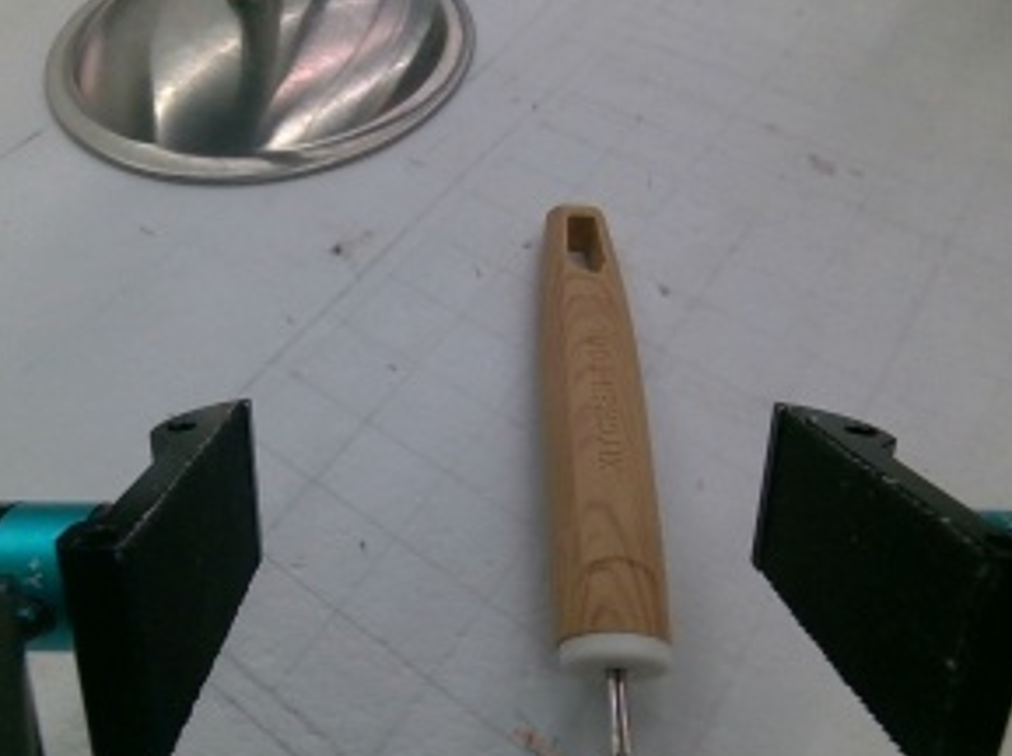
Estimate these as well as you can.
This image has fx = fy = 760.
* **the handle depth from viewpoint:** 14.9 centimetres
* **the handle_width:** 2.1 centimetres
